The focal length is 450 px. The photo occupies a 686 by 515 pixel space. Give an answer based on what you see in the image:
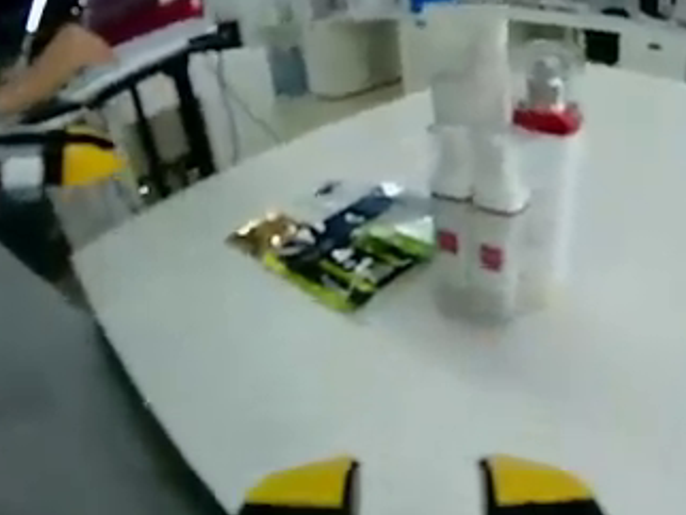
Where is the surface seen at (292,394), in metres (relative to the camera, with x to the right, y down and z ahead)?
(-0.031, 0.080, 0.252)

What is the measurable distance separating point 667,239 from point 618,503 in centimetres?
24.8

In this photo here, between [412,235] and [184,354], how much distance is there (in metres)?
0.200

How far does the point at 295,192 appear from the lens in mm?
483

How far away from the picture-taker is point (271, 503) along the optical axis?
8.7 cm

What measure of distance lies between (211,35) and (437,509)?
0.613 meters

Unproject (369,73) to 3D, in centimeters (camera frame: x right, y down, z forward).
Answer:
(18.7, -158.7, 362.2)

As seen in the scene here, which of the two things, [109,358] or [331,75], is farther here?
[331,75]

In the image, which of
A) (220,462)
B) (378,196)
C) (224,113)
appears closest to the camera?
(220,462)

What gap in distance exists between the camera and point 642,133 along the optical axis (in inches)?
19.75

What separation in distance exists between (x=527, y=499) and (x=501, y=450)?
12.6 cm

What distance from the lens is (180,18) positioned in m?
0.576

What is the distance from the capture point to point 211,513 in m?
0.202

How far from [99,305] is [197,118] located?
0.555 metres

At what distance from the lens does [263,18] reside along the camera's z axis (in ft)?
12.971

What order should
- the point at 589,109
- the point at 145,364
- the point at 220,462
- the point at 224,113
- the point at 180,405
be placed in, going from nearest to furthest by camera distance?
1. the point at 220,462
2. the point at 180,405
3. the point at 145,364
4. the point at 589,109
5. the point at 224,113

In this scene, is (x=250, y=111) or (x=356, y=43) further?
(x=356, y=43)

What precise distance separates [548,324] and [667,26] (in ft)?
9.688

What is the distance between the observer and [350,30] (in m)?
3.372

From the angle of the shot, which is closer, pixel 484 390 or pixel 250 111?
pixel 484 390

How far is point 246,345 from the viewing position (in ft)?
0.966

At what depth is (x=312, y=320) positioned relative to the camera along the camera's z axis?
30.5 cm

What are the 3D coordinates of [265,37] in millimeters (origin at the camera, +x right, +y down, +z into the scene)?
(-849, -2179, 4043)
